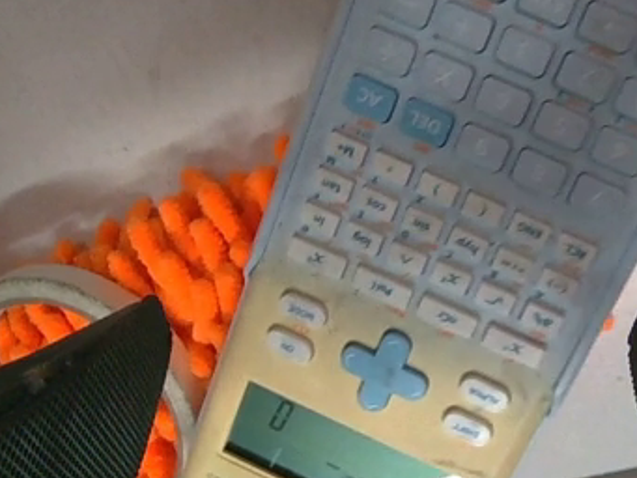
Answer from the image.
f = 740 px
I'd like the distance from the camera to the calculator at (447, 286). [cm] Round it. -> 16 cm
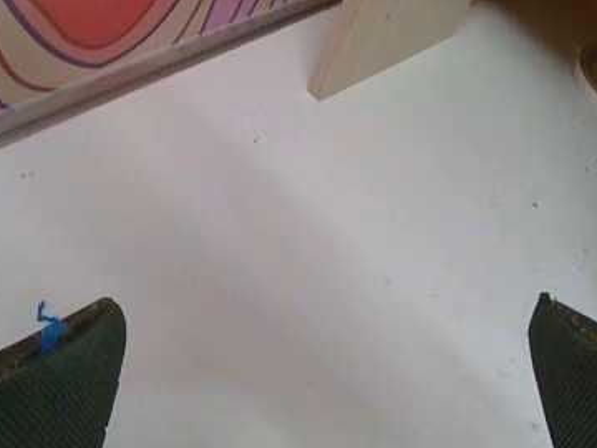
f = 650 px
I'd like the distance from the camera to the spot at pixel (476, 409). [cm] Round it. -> 31 cm
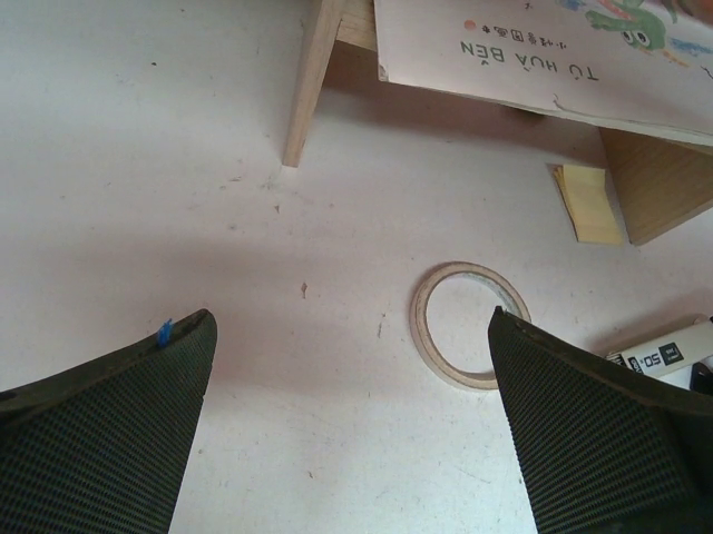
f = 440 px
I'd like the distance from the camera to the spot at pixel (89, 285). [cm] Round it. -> 25 cm
